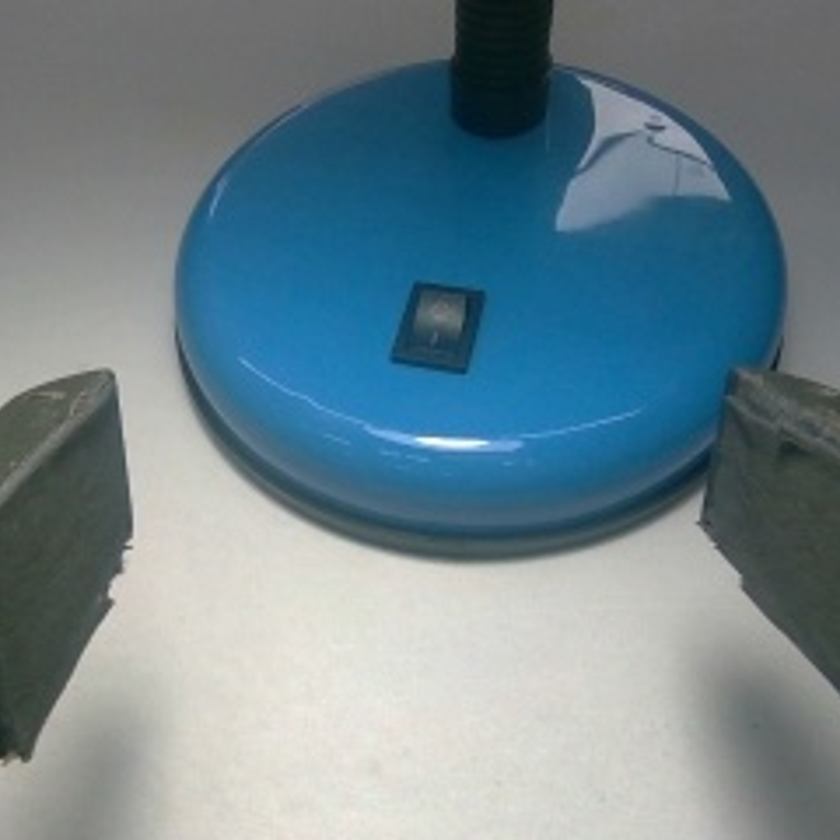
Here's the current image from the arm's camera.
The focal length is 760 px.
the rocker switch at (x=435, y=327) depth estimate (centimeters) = 15
